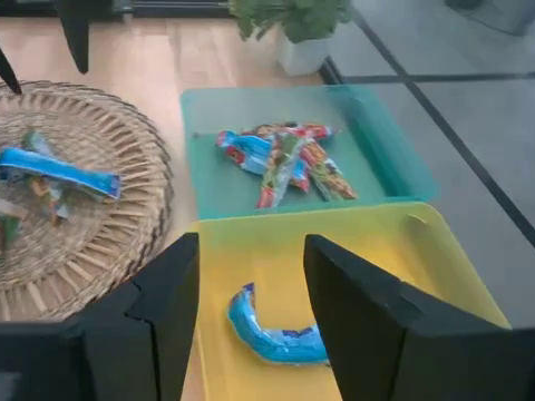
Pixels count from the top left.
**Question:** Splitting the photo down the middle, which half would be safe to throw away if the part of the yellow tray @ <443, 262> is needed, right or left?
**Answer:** left

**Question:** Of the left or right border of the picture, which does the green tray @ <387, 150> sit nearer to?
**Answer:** right

